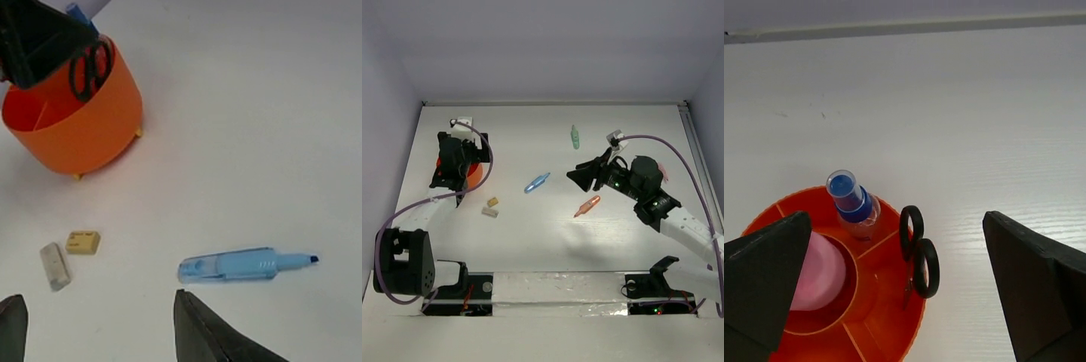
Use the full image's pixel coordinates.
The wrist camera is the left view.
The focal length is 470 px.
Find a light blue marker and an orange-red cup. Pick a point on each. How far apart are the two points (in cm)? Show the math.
Light blue marker: pixel (244, 265), depth ≈ 38.4 cm
Orange-red cup: pixel (79, 129), depth ≈ 47.2 cm
Offset across the image ≈ 19.5 cm
Depth offset = 47.2 - 38.4 = 8.8 cm
Total distance = √(offset across the image² + depth offset²) = √(19.5² + 8.8²) = 21.4 cm
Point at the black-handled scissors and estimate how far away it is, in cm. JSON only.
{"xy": [90, 70], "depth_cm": 47.5}
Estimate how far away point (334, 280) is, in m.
0.355
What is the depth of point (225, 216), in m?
0.430
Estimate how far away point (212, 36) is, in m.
0.570
